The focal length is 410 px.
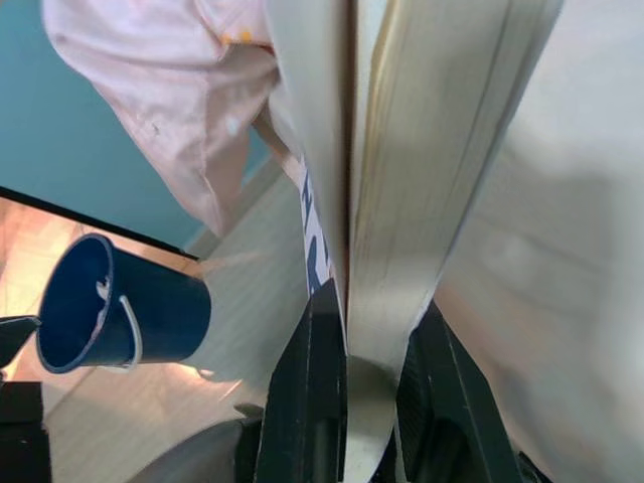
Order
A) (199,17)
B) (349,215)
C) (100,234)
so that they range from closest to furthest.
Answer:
(349,215)
(199,17)
(100,234)

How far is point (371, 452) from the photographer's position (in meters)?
0.092

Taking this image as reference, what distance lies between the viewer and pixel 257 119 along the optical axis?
376 millimetres

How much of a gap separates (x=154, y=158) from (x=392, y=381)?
318mm

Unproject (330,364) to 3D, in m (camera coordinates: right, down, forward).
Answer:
(0.001, 0.021, 0.066)

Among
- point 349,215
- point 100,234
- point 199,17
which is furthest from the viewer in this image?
point 100,234

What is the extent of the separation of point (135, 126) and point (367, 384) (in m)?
0.324

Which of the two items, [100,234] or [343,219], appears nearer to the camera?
[343,219]

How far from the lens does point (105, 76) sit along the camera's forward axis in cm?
32.0

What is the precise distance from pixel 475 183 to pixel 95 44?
0.352 metres

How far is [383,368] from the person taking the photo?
0.075 meters

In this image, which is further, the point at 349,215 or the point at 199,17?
the point at 199,17

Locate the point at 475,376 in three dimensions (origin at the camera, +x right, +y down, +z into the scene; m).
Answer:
(0.026, 0.023, 0.068)

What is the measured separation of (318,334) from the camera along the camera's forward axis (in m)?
0.070

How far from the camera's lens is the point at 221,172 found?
0.367 m

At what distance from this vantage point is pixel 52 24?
1.048 ft

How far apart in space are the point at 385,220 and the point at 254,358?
918 millimetres

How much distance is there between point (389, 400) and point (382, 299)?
0.091 feet

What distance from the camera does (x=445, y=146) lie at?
0.055 meters

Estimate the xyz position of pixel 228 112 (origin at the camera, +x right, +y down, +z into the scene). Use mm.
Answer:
(-77, -104, 343)

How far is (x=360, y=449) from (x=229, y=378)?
0.925 m

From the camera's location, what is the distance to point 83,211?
2.878 ft

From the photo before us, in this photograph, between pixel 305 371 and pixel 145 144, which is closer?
pixel 305 371
